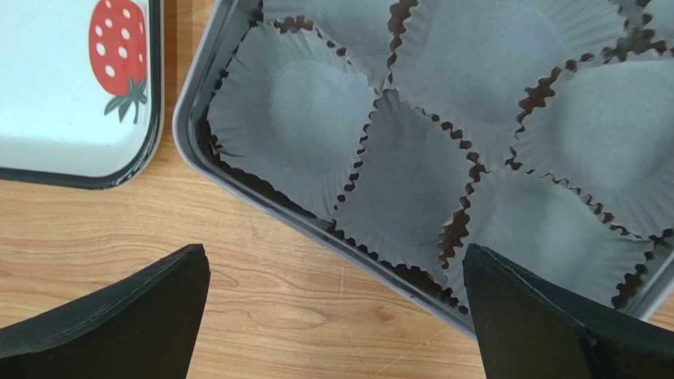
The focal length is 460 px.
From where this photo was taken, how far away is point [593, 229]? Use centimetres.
17.7 centimetres.
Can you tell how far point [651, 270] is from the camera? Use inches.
6.9 inches.
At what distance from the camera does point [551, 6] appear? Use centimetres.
16.3 centimetres.
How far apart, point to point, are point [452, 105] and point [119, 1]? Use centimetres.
17.9 centimetres.
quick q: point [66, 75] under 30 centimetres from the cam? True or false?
True.
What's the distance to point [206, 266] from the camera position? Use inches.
5.8 inches.
